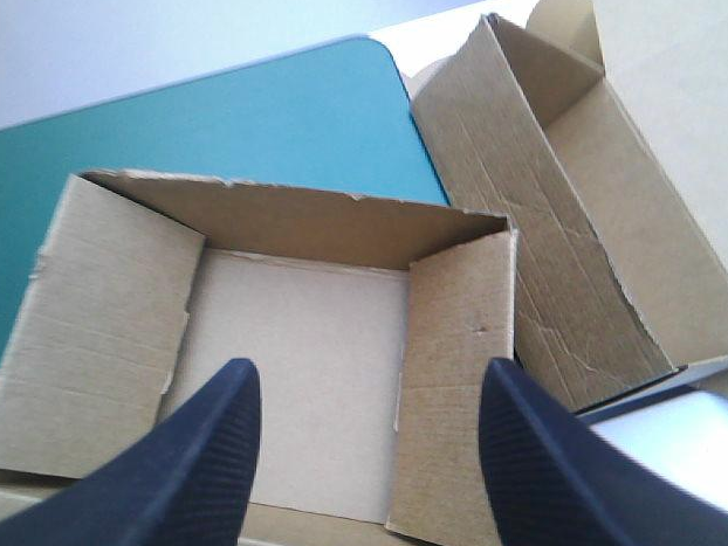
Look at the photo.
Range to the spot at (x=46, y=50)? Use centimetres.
51.1 centimetres
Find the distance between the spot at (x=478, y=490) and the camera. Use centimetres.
31.4 centimetres
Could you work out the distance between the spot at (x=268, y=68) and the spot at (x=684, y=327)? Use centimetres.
39.0 centimetres
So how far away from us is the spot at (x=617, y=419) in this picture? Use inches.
16.2 inches
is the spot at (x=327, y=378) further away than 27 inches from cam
no
